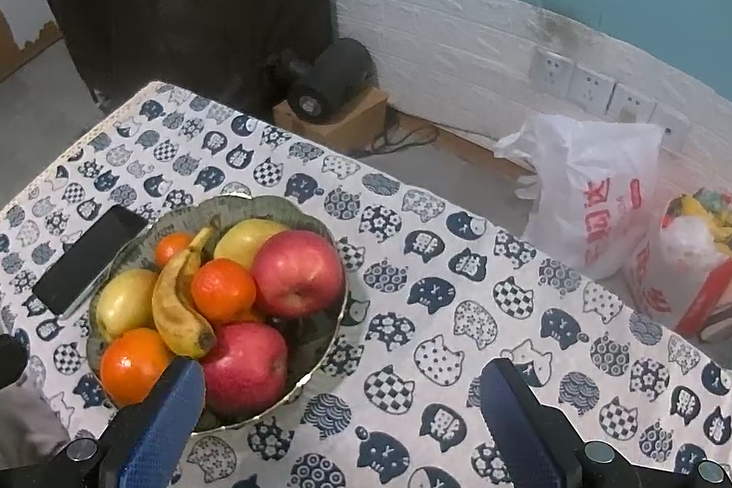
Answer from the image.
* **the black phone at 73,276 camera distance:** 42 cm.
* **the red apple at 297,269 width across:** 7 cm.
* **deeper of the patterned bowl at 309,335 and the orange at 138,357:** The patterned bowl.
